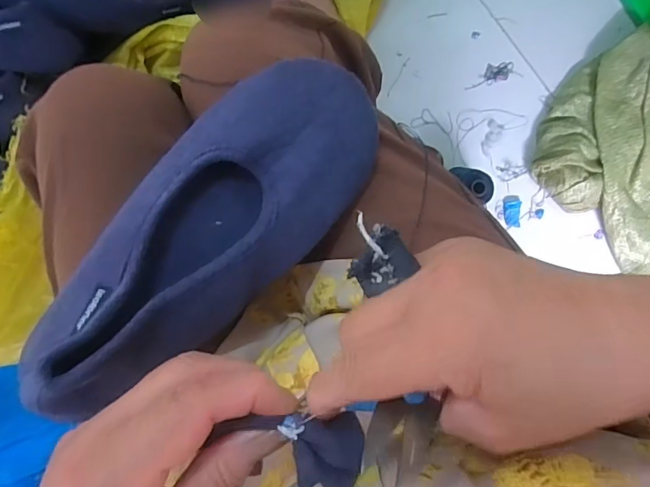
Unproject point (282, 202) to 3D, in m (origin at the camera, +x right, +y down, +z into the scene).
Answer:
(-0.024, -0.025, 0.287)

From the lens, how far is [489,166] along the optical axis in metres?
0.78

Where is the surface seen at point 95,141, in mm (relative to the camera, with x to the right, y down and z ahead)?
(-144, -66, 317)

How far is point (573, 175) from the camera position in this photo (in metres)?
0.73

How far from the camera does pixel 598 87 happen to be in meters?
0.73

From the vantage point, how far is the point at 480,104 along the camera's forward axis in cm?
77.4

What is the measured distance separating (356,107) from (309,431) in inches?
7.43

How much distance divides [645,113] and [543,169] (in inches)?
7.06

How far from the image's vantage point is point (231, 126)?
28.8cm

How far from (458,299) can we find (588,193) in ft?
2.27

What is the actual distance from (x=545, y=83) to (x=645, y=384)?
0.72 metres

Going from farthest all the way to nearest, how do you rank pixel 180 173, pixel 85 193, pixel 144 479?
pixel 85 193
pixel 180 173
pixel 144 479

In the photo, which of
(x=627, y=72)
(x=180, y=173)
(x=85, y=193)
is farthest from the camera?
(x=627, y=72)

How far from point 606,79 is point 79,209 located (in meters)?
0.77

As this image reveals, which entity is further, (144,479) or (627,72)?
(627,72)

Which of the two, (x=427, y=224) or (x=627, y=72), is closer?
(x=427, y=224)

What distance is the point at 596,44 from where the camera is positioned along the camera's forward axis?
756mm

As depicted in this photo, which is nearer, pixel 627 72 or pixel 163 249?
pixel 163 249

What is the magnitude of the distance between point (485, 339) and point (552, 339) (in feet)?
0.08

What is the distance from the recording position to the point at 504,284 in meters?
0.17

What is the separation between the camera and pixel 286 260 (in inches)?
11.65

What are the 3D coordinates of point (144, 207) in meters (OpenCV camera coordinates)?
(-0.103, -0.021, 0.286)

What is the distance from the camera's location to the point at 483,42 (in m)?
0.76
